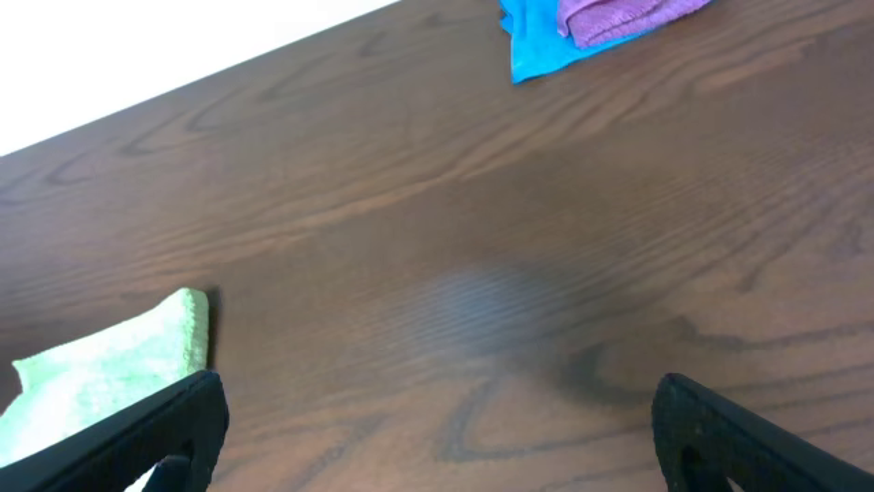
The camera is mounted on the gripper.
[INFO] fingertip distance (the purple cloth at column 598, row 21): 45.0 cm
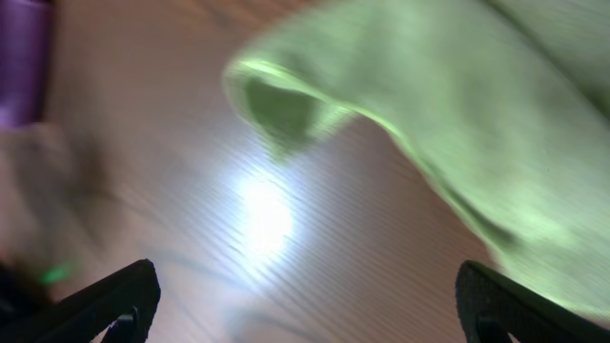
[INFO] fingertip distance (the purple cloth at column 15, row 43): 32.5 cm
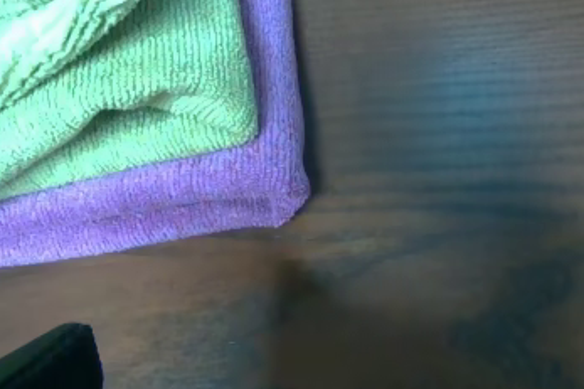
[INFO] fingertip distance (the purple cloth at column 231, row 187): 8.3 cm
